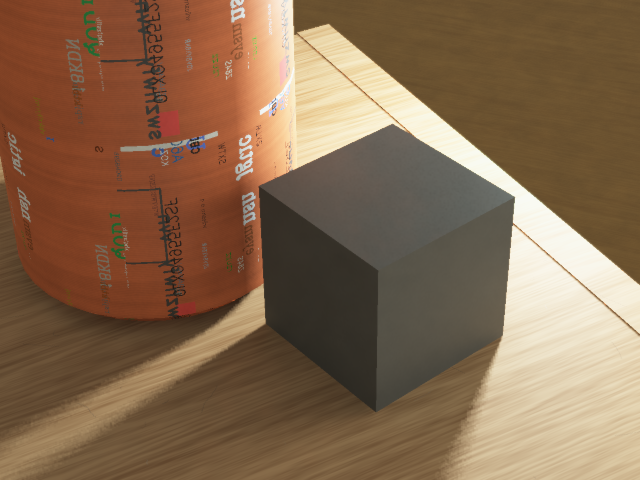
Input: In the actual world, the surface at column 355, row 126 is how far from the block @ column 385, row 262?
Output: 6.0 inches
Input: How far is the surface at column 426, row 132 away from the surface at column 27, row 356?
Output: 6.7 inches
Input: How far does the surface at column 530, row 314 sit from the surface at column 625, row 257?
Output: 99.4 inches
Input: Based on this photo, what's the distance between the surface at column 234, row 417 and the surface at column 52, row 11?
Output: 4.7 inches
